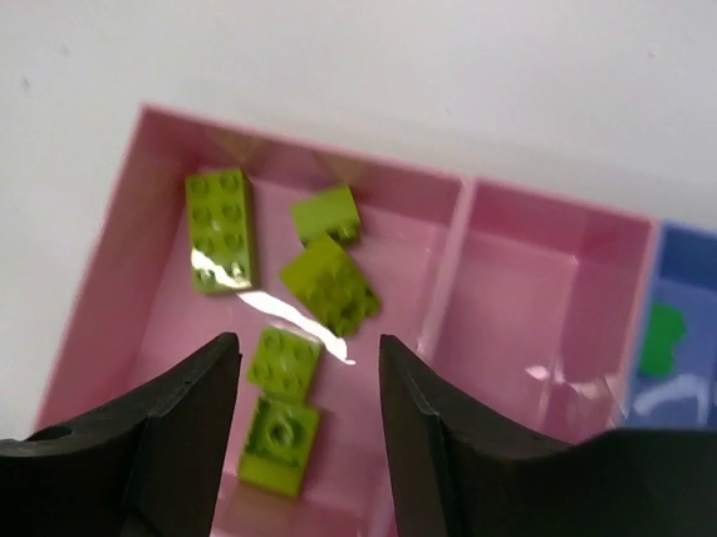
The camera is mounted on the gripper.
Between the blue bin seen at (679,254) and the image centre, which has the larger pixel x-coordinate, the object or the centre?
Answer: the object
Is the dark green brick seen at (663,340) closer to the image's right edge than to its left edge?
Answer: yes
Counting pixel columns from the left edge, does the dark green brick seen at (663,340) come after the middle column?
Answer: yes
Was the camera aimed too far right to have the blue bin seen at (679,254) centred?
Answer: no
